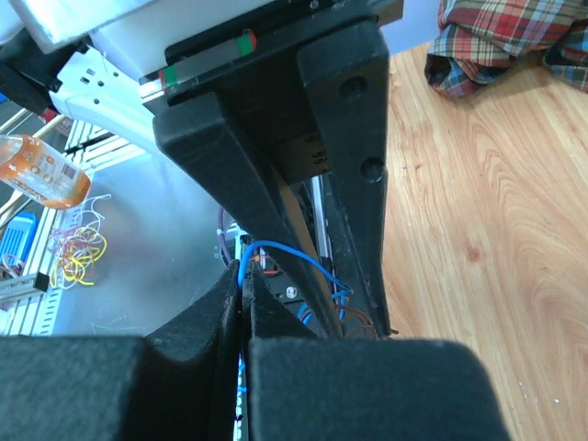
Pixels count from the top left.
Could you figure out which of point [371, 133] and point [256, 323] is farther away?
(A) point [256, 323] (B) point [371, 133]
(B) point [371, 133]
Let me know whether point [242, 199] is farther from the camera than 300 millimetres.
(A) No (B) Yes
(A) No
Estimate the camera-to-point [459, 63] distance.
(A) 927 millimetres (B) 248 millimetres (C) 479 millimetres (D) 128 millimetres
(C) 479 millimetres
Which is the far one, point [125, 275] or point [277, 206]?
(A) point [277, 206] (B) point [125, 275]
(B) point [125, 275]
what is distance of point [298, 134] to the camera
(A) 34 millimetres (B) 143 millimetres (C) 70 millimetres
(B) 143 millimetres
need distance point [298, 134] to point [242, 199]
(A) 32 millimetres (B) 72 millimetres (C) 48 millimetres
(A) 32 millimetres
